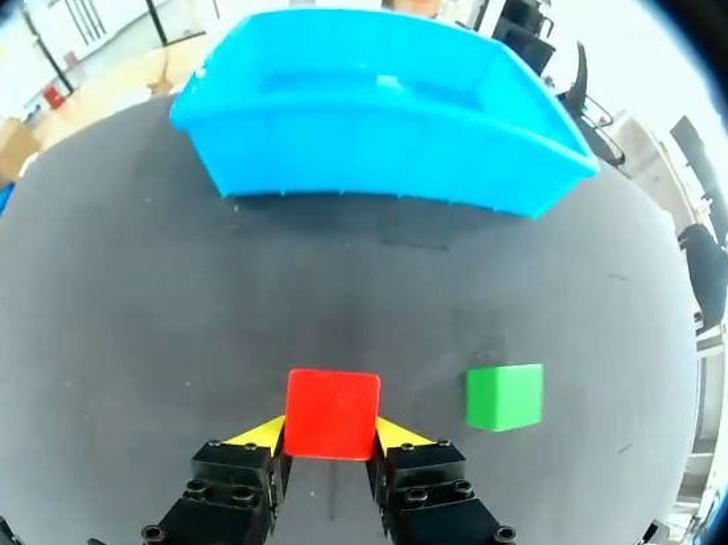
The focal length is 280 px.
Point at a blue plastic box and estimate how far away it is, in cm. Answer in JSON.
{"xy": [383, 135], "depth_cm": 10.5}
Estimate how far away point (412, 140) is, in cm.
10.7
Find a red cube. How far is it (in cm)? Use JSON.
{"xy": [332, 405], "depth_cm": 9.3}
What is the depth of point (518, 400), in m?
0.10
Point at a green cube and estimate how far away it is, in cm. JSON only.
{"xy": [504, 397], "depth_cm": 10.3}
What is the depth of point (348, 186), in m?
0.15
